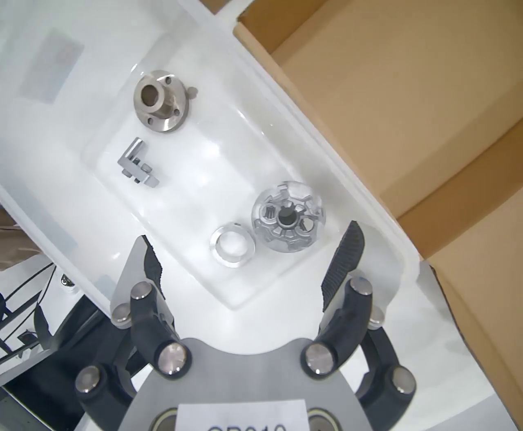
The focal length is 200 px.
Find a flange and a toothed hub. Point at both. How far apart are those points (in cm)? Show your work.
Flange: pixel (160, 101), depth: about 18.2 cm
Toothed hub: pixel (289, 222), depth: about 16.8 cm
Offset across the image: about 16.9 cm
Depth offset = 18.2 - 16.8 = 1.4 cm
Total distance = sqrt(offset across the image^2 + depth offset^2) = sqrt(16.9^2 + 1.4^2) = 17.0 cm
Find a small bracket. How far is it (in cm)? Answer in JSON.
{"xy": [137, 163], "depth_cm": 21.3}
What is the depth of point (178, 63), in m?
0.186
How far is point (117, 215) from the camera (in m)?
0.235
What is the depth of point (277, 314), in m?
0.229
